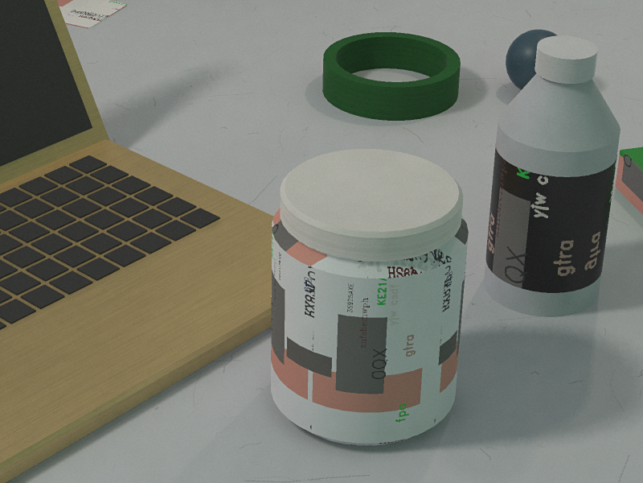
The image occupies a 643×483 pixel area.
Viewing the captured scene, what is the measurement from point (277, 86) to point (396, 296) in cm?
41.5

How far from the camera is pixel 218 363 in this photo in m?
0.777

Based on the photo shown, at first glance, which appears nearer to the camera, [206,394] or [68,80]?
[206,394]

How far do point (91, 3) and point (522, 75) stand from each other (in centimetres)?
34.8

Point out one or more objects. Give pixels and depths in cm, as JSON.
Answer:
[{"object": "bottle", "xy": [552, 186], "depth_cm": 78.2}]

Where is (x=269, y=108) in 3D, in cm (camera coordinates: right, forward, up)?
(-3.4, 103.4, 8.8)

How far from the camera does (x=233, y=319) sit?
0.790 metres

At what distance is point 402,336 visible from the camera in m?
0.687

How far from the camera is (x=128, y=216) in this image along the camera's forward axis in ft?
2.878

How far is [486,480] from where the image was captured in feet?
2.303

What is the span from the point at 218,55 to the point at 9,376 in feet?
1.379

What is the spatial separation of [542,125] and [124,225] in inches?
9.61

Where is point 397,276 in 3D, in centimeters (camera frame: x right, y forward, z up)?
(3.3, 67.0, -1.5)

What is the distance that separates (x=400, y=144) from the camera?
99.2 centimetres

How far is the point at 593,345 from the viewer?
79.8 centimetres

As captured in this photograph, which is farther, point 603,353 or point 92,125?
point 92,125

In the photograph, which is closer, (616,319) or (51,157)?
(616,319)

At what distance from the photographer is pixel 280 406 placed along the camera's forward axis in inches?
28.81
